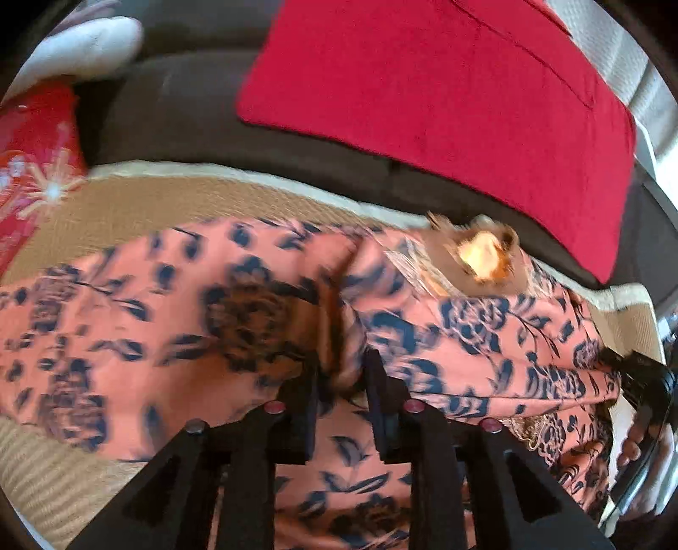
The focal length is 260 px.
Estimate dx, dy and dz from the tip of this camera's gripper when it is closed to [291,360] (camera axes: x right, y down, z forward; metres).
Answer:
(-0.027, 0.006, 0.017)

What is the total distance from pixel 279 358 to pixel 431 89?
0.372 m

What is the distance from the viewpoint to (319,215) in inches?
10.11

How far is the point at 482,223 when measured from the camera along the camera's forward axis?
0.934 feet

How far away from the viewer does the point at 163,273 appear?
15.3cm

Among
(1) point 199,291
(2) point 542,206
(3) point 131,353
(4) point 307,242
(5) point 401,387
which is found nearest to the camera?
(5) point 401,387

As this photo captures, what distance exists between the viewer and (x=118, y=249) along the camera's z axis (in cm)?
15.8

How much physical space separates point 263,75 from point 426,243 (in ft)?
0.950

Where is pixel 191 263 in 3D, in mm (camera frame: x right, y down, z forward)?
(-101, -19, 160)

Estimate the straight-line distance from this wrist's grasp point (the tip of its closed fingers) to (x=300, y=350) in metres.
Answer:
0.031

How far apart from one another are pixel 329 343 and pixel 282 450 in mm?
79

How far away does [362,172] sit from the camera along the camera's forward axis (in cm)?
32.5

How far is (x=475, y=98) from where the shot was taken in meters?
0.264

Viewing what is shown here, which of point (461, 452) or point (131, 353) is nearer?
point (461, 452)

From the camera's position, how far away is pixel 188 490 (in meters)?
0.044

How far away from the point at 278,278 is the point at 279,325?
1.31 inches

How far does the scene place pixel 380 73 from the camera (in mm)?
251

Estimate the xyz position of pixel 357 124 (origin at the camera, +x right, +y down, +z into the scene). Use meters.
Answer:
(0.025, -0.210, 0.282)

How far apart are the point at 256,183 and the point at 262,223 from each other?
0.103 m

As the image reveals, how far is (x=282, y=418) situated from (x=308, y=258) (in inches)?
4.93

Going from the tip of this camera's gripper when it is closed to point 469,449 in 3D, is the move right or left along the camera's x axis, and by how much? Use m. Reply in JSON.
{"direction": "right", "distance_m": 0.043}

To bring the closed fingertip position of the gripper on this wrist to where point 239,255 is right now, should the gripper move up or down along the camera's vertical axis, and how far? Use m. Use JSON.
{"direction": "up", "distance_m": 0.059}

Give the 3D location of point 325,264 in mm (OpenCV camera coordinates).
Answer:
(-8, -18, 183)

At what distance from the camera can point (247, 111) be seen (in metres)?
0.257

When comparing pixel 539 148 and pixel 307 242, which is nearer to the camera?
pixel 307 242

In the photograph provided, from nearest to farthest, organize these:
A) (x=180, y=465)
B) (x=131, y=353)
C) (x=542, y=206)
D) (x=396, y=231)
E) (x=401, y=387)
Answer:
(x=180, y=465), (x=401, y=387), (x=131, y=353), (x=396, y=231), (x=542, y=206)

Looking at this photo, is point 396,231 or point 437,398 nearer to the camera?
point 437,398
